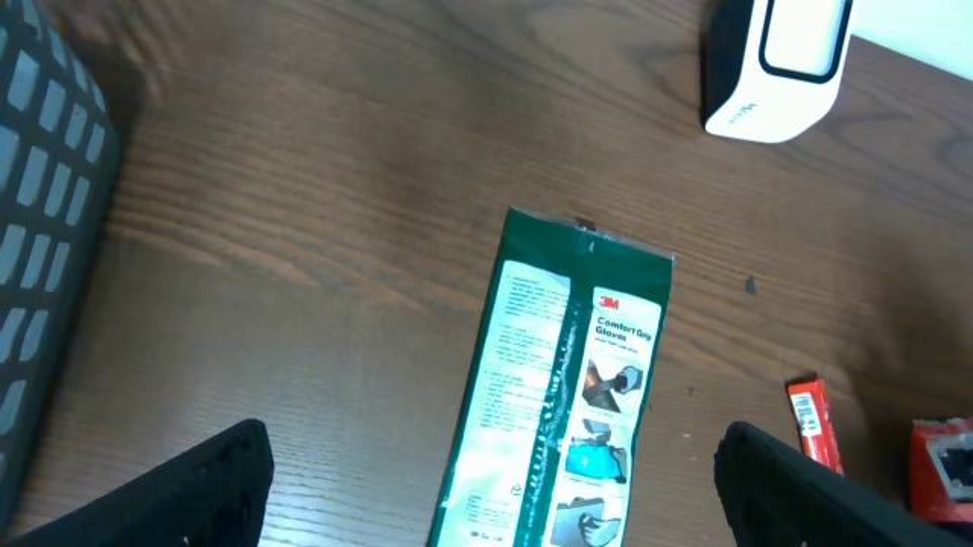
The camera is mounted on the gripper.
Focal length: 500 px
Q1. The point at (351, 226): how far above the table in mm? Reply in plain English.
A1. It's 0 mm up.

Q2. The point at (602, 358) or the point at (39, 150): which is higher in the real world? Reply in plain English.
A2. The point at (39, 150) is higher.

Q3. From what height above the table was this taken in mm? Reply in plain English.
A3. The camera is at 351 mm.

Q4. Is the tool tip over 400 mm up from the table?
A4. nope

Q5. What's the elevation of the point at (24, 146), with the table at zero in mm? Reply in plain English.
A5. It's 101 mm up.

